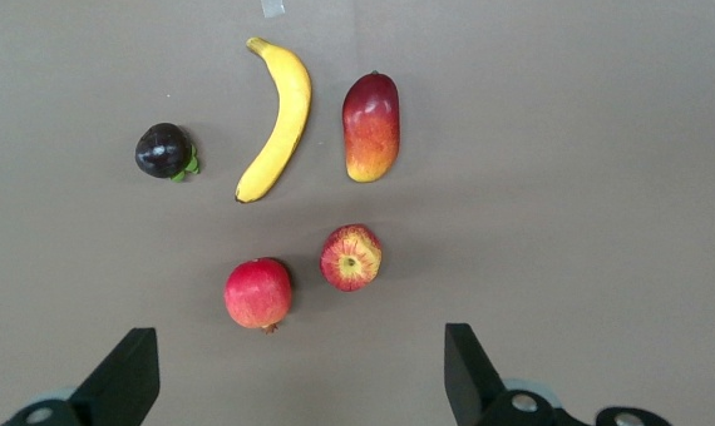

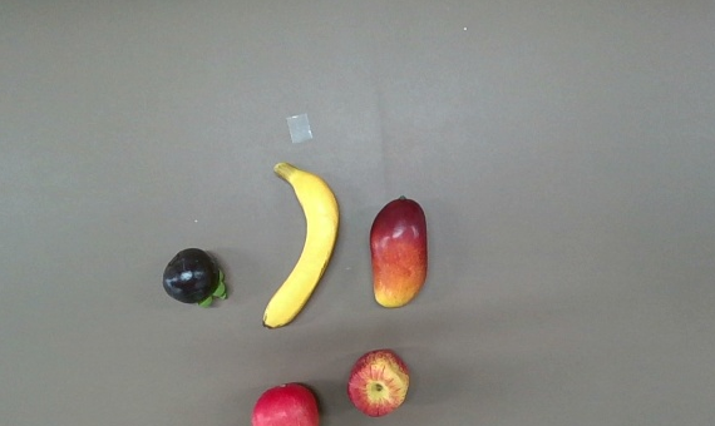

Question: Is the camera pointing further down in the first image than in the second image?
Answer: Yes

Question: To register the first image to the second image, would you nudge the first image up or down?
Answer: Down

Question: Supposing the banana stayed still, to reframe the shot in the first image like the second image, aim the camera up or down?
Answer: Up

